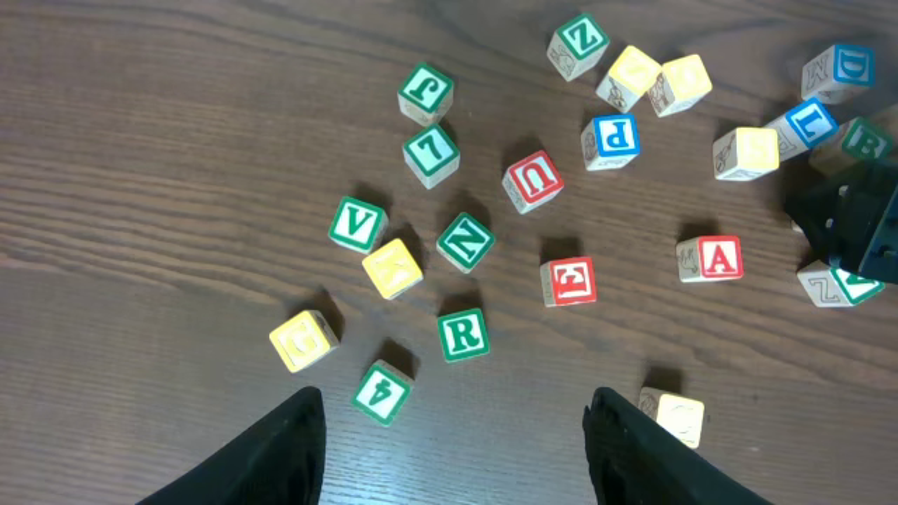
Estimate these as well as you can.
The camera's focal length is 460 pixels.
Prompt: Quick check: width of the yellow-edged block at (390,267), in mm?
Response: 29

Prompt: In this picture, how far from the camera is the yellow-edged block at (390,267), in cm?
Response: 30.2

